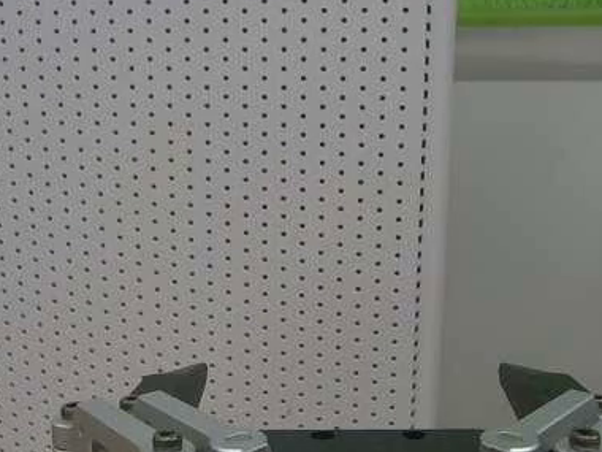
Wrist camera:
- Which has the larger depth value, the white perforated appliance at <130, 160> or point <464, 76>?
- Probably point <464, 76>.
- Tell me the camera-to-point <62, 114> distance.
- About 57.3 cm.
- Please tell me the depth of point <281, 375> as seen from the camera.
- I'd say 58.6 cm.
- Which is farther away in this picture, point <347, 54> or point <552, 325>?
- Farther: point <552, 325>
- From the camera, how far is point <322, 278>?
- It's about 56.5 cm away.
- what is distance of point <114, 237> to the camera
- It's 58.5 cm away.
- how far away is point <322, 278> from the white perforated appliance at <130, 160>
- Looks like 20.3 cm.
